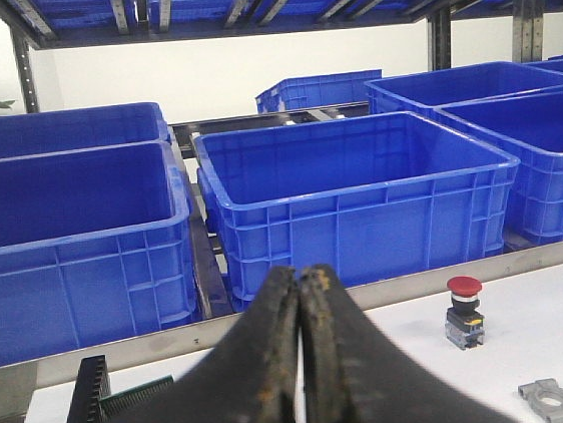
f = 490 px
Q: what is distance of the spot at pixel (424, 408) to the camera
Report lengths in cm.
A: Around 6 centimetres.
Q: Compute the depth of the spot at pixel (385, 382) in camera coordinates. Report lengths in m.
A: The spot at pixel (385, 382) sits about 0.07 metres away.
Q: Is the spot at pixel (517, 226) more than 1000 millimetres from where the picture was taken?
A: no
